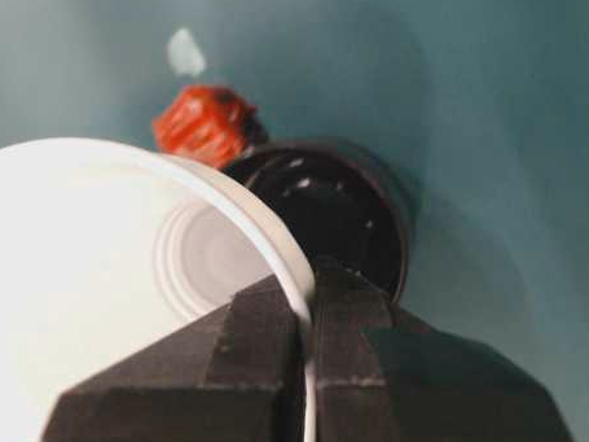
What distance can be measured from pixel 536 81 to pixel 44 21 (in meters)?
0.194

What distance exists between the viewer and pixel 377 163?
316mm

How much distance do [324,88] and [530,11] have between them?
8.2 cm

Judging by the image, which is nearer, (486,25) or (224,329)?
(224,329)

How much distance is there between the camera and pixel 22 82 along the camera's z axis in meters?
0.340

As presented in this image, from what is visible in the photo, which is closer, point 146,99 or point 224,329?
point 224,329

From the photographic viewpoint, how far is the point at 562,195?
30.4 centimetres

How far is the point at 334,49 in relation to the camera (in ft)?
1.031

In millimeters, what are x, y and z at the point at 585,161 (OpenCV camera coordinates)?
(110, -23, 301)

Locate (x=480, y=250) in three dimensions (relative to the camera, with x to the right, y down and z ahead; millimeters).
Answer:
(72, 11, 312)

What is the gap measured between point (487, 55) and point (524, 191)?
0.174 ft

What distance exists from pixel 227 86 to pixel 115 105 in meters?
0.047

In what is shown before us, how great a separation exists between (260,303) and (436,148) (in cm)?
22.3

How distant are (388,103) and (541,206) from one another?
0.071 metres

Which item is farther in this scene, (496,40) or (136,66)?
(136,66)

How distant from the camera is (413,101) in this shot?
0.311 meters

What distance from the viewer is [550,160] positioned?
0.303 metres

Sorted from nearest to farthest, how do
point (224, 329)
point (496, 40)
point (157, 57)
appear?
point (224, 329)
point (496, 40)
point (157, 57)

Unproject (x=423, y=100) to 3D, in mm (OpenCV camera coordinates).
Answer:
(49, -46, 310)

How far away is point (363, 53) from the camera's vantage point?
31.2cm

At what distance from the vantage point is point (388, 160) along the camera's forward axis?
0.315 meters

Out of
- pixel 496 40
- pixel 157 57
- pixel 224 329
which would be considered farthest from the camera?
pixel 157 57

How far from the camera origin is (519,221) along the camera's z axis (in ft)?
1.011
